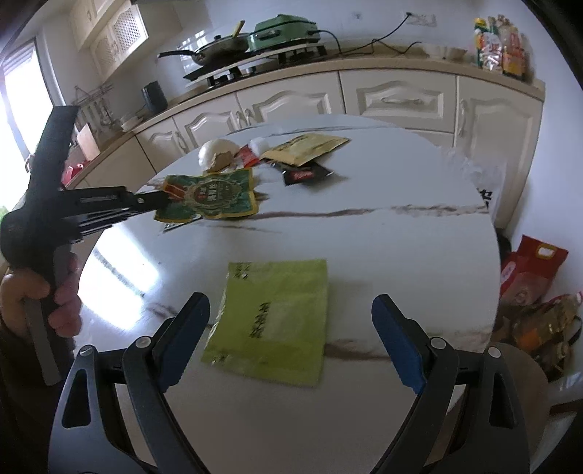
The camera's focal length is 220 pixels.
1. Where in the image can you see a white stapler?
I can't answer that: there isn't a white stapler in the photo.
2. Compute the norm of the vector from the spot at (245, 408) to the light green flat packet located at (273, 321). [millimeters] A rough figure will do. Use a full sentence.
A string stretched from the spot at (245, 408) to the light green flat packet located at (273, 321) would measure 60 mm.
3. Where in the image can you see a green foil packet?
(211, 197)
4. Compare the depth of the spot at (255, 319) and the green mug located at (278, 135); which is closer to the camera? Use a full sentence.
I can't see the green mug here.
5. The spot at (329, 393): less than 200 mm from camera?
Yes.
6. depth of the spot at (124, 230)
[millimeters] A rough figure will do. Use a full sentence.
From where the picture was taken, the spot at (124, 230) is about 285 mm away.
